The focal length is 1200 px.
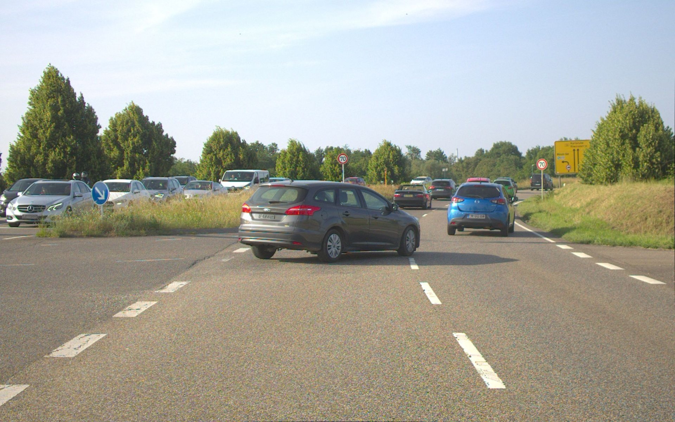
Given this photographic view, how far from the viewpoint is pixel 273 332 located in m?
12.1

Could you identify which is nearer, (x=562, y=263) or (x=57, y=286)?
(x=57, y=286)

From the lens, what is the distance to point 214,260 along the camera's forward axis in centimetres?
2261

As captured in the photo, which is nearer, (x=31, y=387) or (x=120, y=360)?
(x=31, y=387)

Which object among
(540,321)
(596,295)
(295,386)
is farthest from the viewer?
(596,295)

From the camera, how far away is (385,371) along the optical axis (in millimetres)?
9650

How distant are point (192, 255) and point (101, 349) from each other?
12945 mm

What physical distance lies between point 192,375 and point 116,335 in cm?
243

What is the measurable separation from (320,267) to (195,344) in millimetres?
10046

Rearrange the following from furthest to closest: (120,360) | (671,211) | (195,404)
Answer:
(671,211) > (120,360) > (195,404)

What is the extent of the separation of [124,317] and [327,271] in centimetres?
711

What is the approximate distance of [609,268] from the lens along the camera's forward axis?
21893 millimetres

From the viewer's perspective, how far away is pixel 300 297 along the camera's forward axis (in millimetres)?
15703

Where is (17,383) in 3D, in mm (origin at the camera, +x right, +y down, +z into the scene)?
(-2388, 1319, 9046)

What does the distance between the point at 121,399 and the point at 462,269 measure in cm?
1307

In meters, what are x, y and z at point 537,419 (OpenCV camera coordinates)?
(1.32, 1.38, 7.89)

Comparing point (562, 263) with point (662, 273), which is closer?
point (662, 273)

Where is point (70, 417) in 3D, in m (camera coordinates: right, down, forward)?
(-1.71, 1.35, 7.78)

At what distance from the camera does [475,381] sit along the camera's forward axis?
924 centimetres

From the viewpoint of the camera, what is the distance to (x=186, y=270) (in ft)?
65.6

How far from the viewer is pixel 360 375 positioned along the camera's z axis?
957 cm

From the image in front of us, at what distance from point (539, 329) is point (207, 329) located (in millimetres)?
3438

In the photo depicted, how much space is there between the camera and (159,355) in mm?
10487
